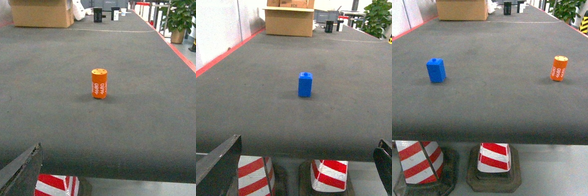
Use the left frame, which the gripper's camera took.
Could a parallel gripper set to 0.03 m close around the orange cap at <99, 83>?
nope
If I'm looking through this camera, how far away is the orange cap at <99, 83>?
0.57 m
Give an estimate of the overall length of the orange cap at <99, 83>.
0.09 m
